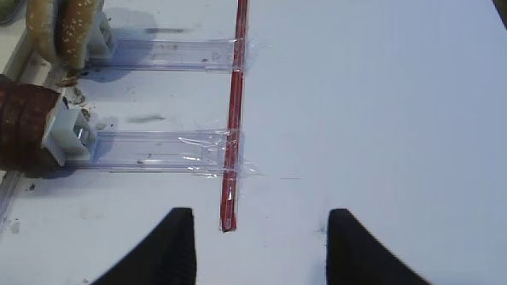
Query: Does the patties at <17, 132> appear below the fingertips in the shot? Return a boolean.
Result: False
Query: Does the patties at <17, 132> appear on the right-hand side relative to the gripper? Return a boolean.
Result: False
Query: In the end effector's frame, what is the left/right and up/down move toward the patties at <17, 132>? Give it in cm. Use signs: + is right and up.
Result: (-16.3, -3.4)
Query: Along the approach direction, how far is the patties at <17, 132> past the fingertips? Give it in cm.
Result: 16.3
